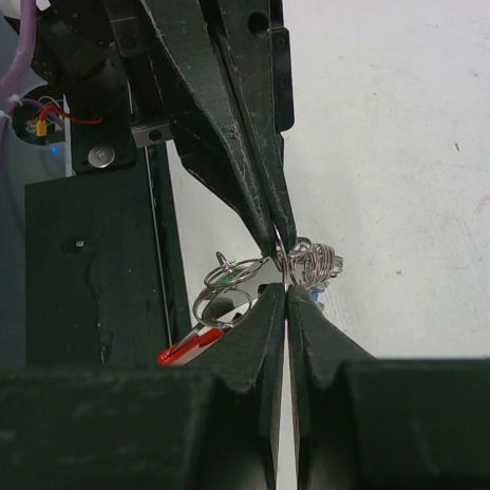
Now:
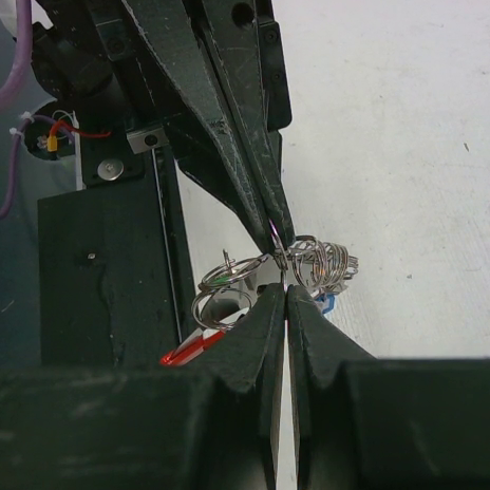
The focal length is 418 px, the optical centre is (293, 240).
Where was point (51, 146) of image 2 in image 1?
[40, 130]
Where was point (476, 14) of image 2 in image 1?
[470, 16]
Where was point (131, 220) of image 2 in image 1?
[121, 208]
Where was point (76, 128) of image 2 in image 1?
[67, 113]
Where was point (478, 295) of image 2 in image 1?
[465, 292]
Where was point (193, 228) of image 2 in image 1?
[184, 219]
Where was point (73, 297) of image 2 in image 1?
[60, 284]
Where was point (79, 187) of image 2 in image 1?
[69, 173]
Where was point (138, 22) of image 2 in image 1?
moved
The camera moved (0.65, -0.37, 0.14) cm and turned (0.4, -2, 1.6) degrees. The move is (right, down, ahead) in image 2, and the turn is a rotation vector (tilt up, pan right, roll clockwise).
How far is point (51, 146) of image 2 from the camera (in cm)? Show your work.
In image 1: (40, 130)
Lens distortion: small
With the camera's turn undone = (40, 130) rotated by (-0.4, 2, -1.6) degrees = (57, 142)
Disparity in x = 57 - 51 = 6 px, too small to triangulate
Depth by eye ~ 48.4 cm
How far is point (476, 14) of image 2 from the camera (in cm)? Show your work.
In image 1: (470, 16)
Lens distortion: small
With the camera's turn undone = (470, 16) rotated by (-0.4, 2, -1.6) degrees = (480, 11)
Disparity in x = 480 - 476 = 4 px, too small to triangulate
Depth by eye ~ 59.2 cm
